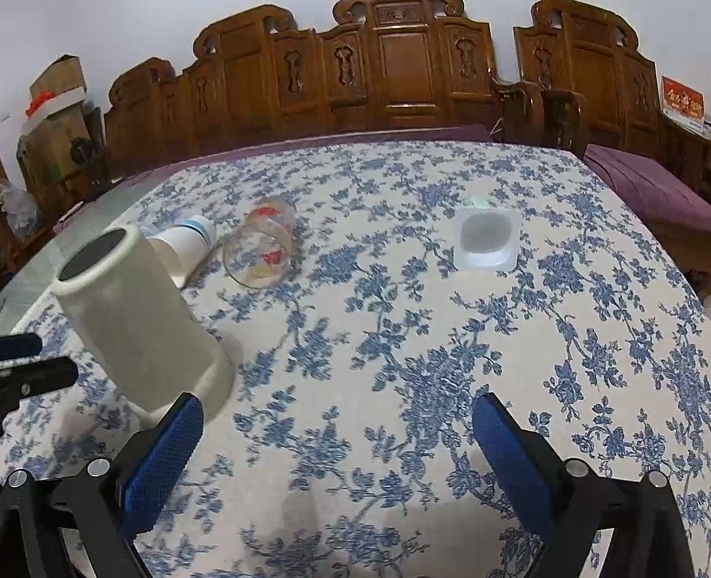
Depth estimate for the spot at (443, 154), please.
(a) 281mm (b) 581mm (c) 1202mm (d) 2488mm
(b) 581mm

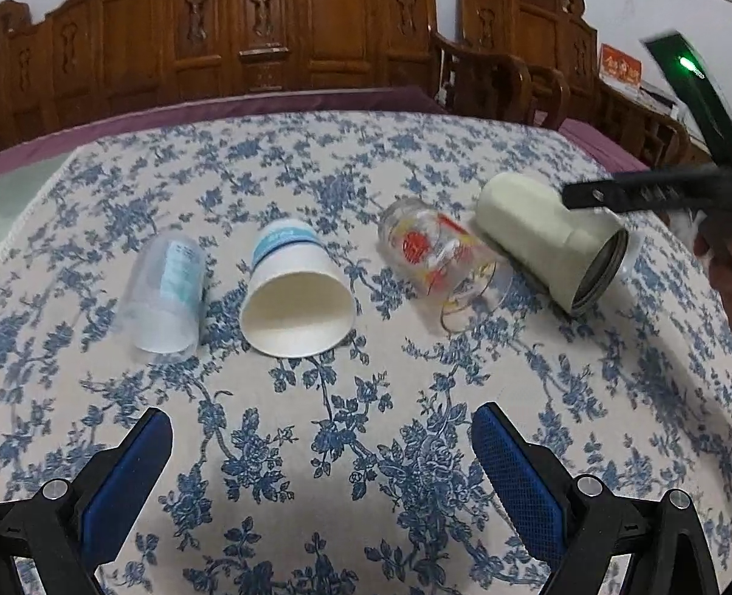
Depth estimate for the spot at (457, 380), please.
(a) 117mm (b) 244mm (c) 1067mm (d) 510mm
(b) 244mm

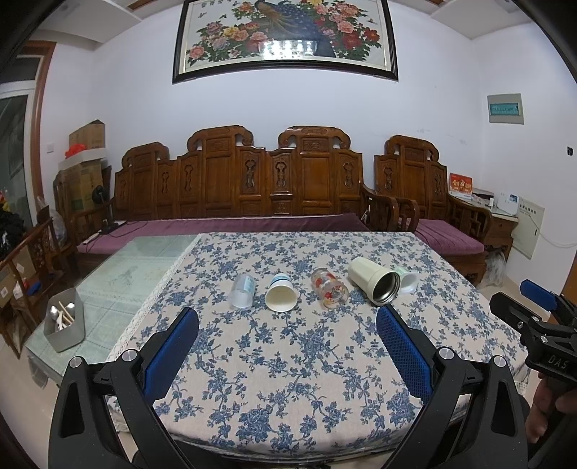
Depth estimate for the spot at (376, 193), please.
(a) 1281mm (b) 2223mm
(a) 1281mm

